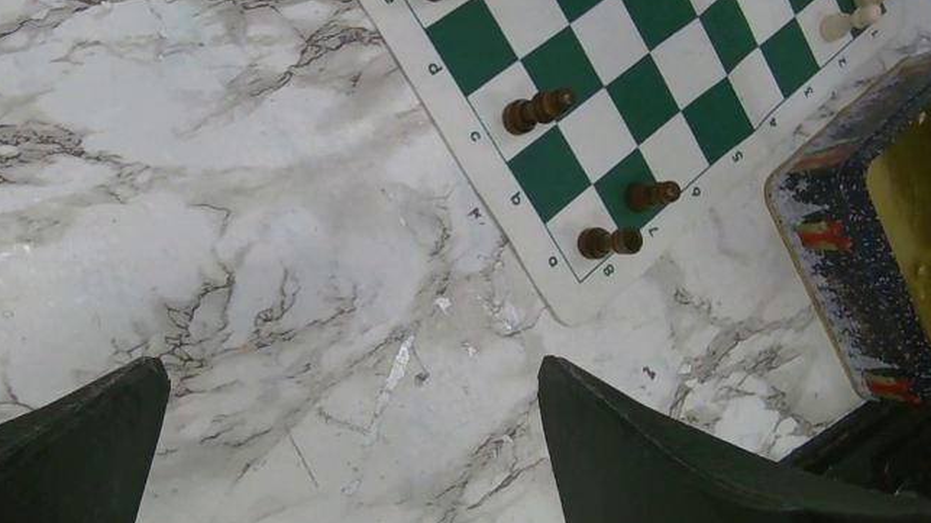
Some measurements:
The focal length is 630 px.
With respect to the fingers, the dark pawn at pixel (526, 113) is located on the right.
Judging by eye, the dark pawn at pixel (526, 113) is 29.6 cm from the camera.
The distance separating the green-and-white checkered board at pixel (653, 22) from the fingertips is 29.6 cm.
